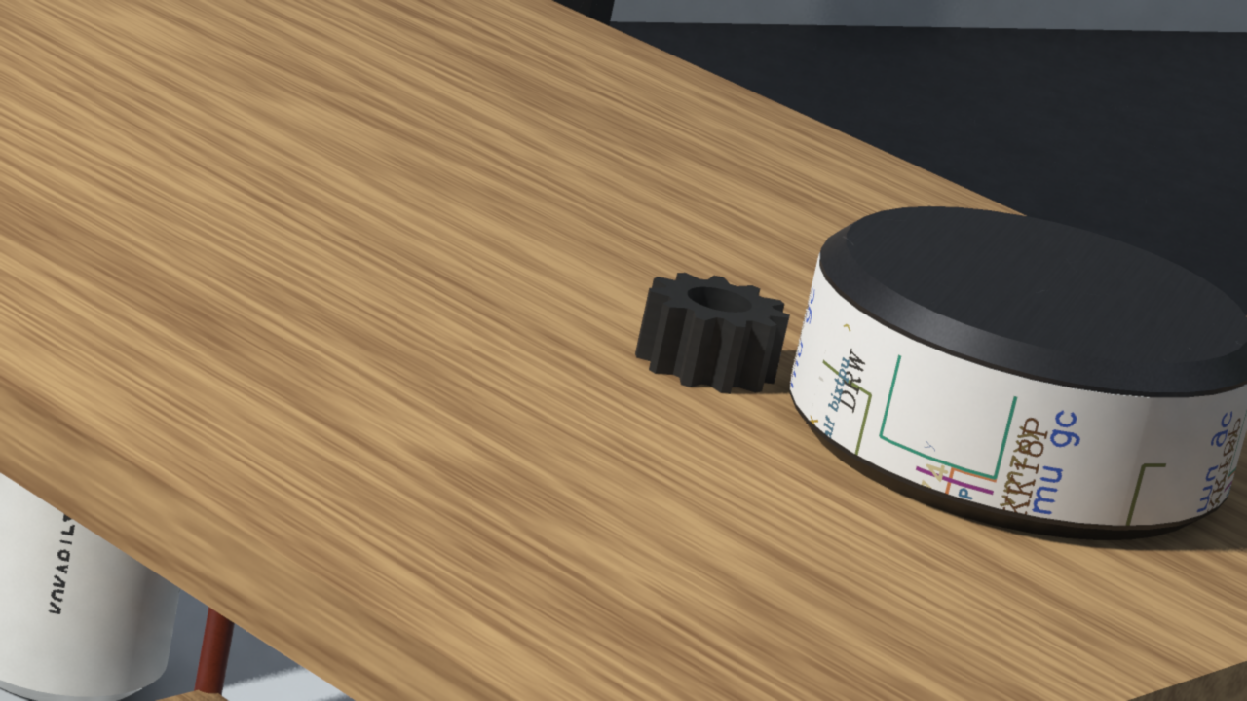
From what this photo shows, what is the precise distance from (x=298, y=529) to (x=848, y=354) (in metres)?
0.119

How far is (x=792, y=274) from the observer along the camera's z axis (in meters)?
0.787

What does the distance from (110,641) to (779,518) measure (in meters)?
0.452

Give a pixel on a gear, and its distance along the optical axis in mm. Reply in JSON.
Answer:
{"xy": [712, 333], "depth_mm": 711}

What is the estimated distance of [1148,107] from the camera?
534.5 centimetres

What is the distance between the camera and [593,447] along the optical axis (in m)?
0.674

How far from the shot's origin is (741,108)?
89.5 cm

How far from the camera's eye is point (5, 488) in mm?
1062

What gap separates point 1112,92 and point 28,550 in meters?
4.430

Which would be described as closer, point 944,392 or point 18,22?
point 944,392

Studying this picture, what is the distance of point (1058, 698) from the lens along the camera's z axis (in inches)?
24.09

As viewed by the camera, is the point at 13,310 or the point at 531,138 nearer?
the point at 13,310

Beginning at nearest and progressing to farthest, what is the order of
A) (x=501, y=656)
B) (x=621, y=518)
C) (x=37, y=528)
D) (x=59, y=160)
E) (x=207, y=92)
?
(x=501, y=656)
(x=621, y=518)
(x=59, y=160)
(x=207, y=92)
(x=37, y=528)

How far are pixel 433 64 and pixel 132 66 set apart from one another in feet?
0.262

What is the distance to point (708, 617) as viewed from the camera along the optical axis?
61.4 cm

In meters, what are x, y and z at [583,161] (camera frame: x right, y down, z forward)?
(-0.009, -0.042, 0.831)

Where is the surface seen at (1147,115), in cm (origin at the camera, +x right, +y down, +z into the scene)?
(73.7, -33.1, 530.5)

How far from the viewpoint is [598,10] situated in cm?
358.4
